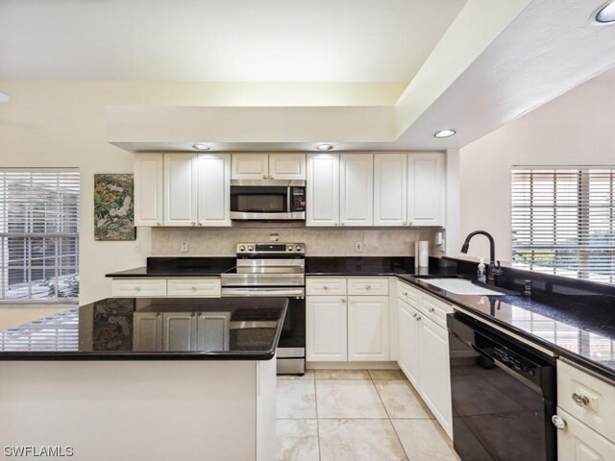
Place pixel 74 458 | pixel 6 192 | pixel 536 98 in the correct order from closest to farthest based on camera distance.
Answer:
pixel 74 458, pixel 536 98, pixel 6 192

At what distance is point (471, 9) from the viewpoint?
143 centimetres

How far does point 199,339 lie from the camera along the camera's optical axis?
3.59 ft

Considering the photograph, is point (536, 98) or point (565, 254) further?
point (565, 254)

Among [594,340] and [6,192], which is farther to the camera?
[6,192]

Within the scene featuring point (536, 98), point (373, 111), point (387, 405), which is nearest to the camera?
point (536, 98)

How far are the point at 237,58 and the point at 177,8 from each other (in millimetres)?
684

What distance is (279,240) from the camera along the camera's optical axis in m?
3.40

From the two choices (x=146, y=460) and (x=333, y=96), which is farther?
(x=333, y=96)

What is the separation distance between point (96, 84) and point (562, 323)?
4.50 m

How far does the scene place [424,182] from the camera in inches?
122

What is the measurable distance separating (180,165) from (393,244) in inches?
99.5

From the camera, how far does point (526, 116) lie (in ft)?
11.0

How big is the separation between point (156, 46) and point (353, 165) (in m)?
2.13

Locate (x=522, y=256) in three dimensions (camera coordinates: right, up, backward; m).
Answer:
(2.50, -0.31, -3.39)

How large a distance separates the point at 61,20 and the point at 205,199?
5.78ft

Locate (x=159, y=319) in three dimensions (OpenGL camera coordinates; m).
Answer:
(-0.68, -0.41, -1.35)

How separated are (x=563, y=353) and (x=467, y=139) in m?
2.24

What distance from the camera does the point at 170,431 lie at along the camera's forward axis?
1.06 m

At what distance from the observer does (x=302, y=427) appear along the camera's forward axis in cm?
206

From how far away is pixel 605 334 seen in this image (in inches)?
46.8

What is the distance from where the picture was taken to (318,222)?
122 inches

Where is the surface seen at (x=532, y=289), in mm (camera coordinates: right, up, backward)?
(1465, -384, -1897)
